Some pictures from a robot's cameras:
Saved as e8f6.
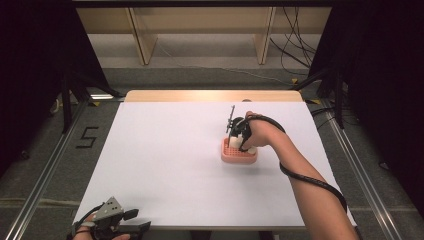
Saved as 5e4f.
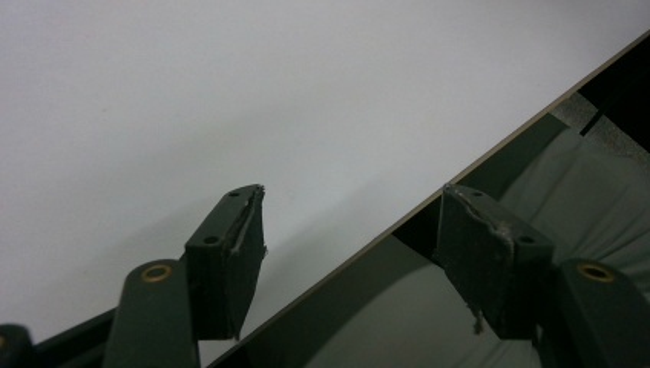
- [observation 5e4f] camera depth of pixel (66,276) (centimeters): 12.5
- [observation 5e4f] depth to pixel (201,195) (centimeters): 15.1
